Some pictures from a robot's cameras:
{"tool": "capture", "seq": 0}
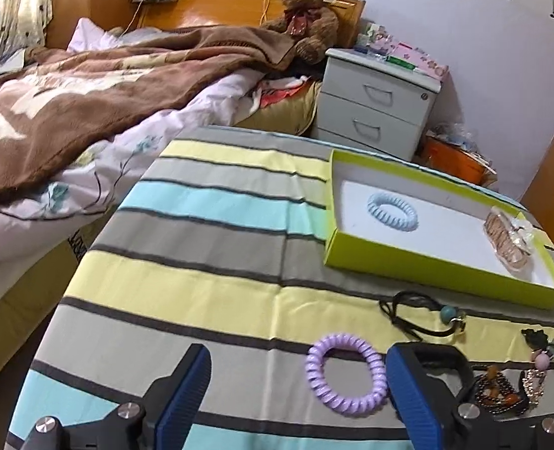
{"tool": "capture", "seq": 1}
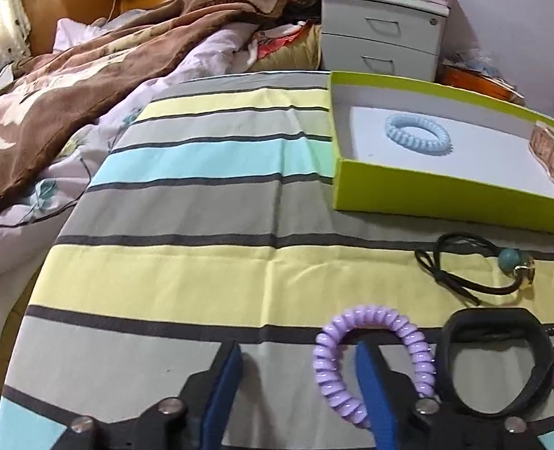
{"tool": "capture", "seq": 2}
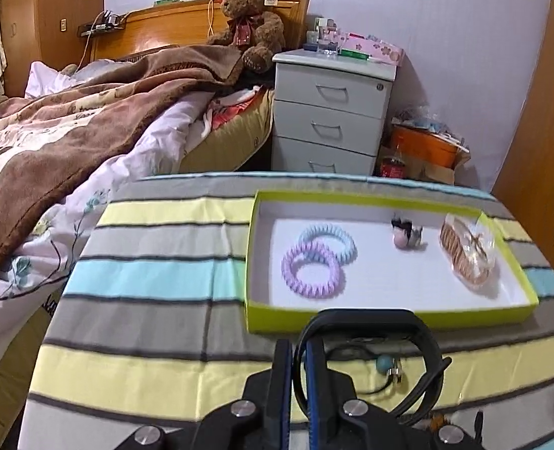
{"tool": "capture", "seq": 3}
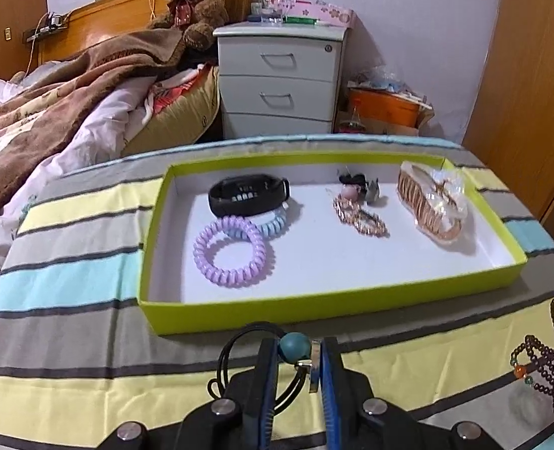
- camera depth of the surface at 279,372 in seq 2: 4 inches
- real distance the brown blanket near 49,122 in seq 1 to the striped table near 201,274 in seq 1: 20 inches
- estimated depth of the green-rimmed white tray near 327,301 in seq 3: 7 inches
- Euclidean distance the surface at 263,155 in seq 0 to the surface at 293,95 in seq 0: 29 inches
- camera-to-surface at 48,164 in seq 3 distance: 18 inches
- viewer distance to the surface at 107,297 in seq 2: 9 inches
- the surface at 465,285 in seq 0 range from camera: 9 inches
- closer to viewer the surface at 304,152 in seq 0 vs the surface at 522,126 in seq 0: the surface at 304,152 in seq 0
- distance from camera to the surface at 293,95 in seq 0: 39 inches
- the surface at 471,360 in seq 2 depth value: 8 inches
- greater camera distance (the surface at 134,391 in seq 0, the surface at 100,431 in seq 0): the surface at 134,391 in seq 0
